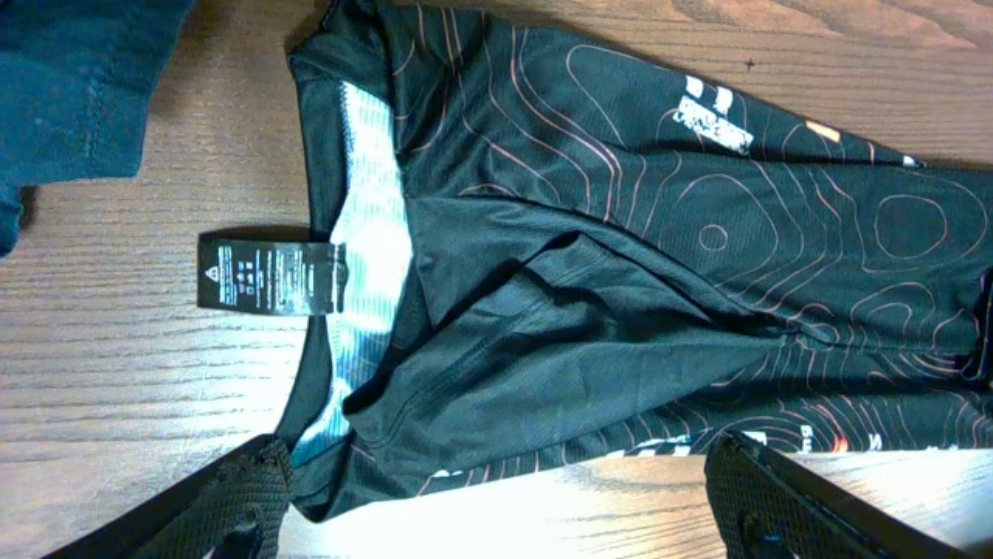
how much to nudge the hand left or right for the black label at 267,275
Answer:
I'd say 91 mm left.
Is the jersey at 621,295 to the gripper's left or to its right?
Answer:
Right for the jersey at 621,295.
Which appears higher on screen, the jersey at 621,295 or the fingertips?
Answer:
In the 2D image, the jersey at 621,295 appears higher than the fingertips.
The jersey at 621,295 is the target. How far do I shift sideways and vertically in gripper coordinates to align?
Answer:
Go 60 mm right and 44 mm down.
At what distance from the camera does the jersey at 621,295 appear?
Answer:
Depth: 247 mm.
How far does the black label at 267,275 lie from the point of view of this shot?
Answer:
Close to 199 mm.
